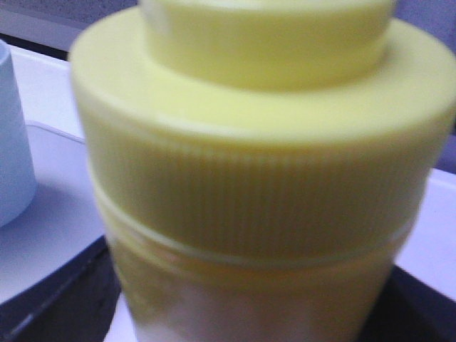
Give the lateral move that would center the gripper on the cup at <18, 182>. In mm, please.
I'd say 110mm left.
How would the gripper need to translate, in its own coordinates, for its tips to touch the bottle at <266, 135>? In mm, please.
6mm right, 50mm up and 26mm back to reach the bottle at <266, 135>.
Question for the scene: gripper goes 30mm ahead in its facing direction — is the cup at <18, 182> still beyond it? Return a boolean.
True
